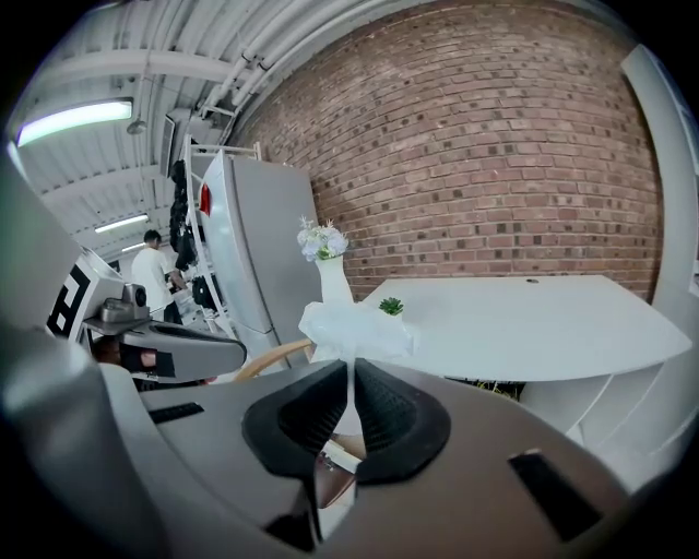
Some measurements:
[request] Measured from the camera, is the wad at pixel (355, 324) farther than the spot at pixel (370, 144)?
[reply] No
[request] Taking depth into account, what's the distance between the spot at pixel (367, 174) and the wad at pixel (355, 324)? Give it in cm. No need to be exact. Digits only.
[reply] 94
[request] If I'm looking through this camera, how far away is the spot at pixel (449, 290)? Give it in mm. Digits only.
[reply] 640
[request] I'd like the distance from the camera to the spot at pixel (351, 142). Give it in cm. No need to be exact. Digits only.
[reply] 81
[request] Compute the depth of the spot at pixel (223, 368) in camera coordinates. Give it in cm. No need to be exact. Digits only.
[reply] 11
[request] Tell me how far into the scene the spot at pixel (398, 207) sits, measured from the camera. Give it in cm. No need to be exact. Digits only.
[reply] 81
